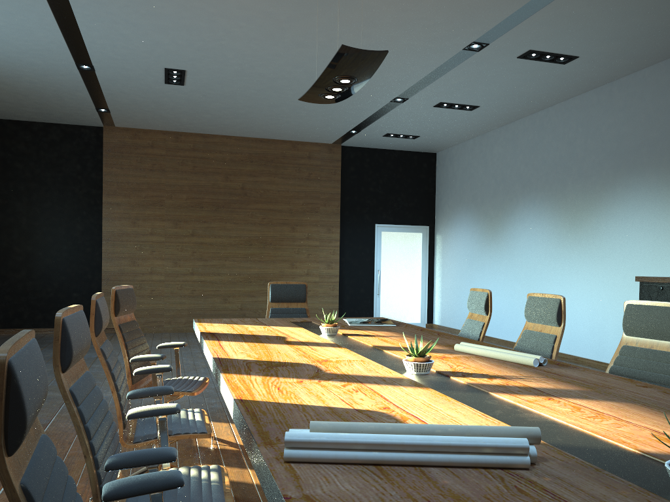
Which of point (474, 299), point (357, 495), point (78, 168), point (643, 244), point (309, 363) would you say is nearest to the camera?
point (357, 495)

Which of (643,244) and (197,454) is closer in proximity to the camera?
(197,454)

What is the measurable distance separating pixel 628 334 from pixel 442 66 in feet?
15.4

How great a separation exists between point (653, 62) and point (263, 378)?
257 inches

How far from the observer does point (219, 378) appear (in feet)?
8.66

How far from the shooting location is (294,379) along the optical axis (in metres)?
2.48

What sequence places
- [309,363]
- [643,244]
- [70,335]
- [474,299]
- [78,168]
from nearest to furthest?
[70,335] < [309,363] < [474,299] < [643,244] < [78,168]

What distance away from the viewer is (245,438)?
1.78m

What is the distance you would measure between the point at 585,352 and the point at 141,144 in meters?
8.15

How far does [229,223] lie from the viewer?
1098 centimetres

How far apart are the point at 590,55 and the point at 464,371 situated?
5340mm

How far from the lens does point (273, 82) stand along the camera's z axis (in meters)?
7.71

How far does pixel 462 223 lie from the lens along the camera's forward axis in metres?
11.2

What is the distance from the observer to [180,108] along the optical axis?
9096mm

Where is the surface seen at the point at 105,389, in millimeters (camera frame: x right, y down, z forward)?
(-2305, 1128, 5827)

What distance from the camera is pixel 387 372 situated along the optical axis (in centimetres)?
267

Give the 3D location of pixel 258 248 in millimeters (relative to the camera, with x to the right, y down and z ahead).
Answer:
(-1477, -559, 11139)

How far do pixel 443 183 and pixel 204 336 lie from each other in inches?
351

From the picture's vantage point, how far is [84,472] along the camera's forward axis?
11.6 ft

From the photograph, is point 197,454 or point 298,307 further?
point 298,307

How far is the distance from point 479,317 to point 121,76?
5.71m

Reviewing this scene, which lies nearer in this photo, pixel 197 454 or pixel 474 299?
pixel 197 454

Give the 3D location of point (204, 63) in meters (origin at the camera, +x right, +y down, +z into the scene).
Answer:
(-1.58, -2.60, 7.03)
